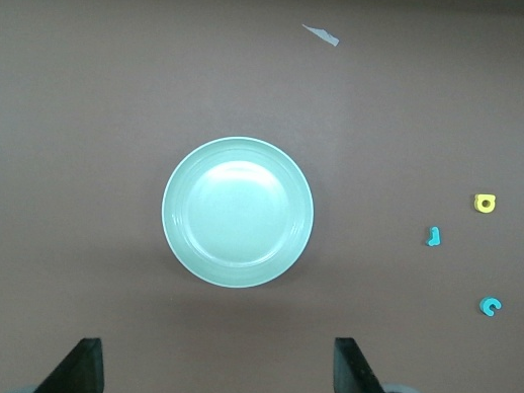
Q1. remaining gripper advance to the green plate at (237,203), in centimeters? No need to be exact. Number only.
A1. 37

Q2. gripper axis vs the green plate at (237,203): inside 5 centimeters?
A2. Yes.

